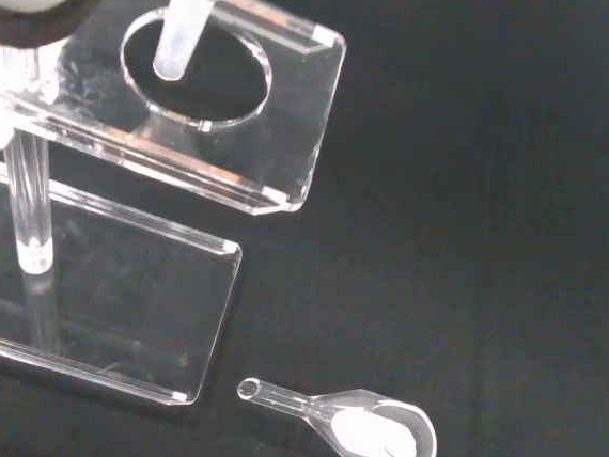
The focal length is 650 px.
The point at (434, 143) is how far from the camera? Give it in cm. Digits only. 46.7
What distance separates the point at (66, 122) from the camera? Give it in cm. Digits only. 17.9
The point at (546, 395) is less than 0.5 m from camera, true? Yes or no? Yes
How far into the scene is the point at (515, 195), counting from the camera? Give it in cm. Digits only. 46.6
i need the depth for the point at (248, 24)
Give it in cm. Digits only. 20.4
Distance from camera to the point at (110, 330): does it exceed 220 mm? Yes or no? Yes
